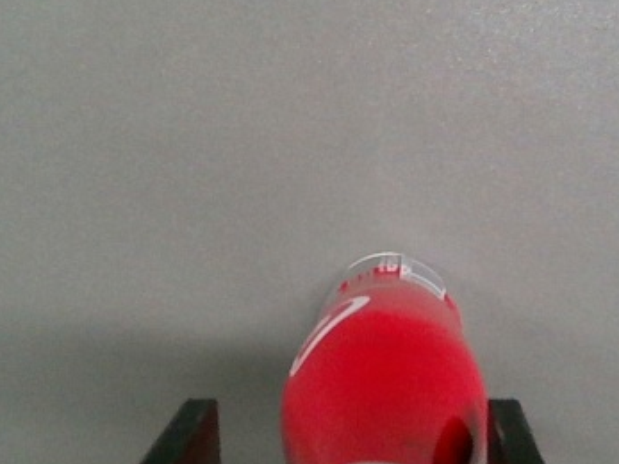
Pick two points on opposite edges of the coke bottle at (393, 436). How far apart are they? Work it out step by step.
Actual size ≈ 4.0 cm
Edge pixels: (283, 434), (483, 439)
Apparent size = √((483 − 283)² + (439 − 434)²) = 200 px
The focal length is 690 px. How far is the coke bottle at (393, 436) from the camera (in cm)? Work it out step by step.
Depth = focal length × actual size / apparent size = 690 × 4.0 / 200 = 13.8 cm
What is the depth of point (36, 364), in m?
0.27
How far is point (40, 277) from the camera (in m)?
0.27
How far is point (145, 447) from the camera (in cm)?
27.5
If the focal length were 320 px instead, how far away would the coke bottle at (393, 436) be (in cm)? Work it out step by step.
Depth = focal length × actual size / apparent size = 320 × 4.0 / 200 = 6.4 cm
